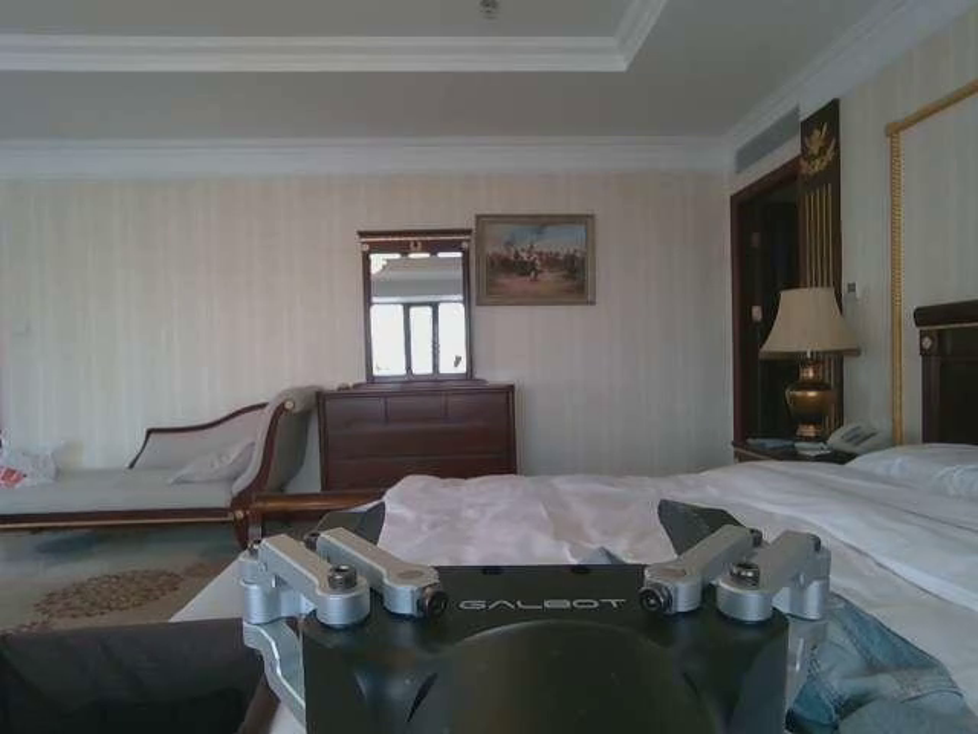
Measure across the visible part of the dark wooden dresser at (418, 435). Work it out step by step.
Real size ≈ 114.5 cm
Edge pixels: (319, 440), (513, 431)
Apparent size = √((513 - 319)² + (440 - 431)²) = 194 px
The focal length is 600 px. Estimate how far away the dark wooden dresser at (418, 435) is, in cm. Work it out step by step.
Depth = focal length · real size / apparent size = 600 · 114.5 / 194 = 354.1 cm
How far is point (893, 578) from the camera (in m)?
1.11
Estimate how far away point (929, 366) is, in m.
2.33
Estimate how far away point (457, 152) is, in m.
4.01
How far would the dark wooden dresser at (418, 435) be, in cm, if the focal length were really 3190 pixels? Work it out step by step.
Depth = focal length · real size / apparent size = 3190 · 114.5 / 194 = 1882.8 cm
